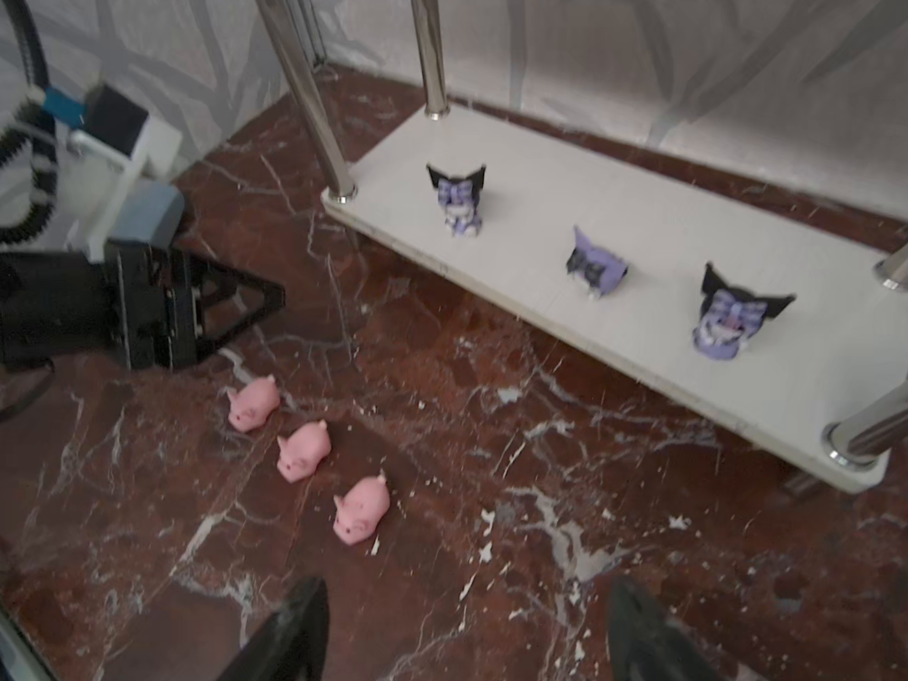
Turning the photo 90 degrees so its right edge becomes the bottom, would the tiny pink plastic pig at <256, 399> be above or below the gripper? above
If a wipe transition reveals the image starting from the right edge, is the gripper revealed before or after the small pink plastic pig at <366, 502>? before
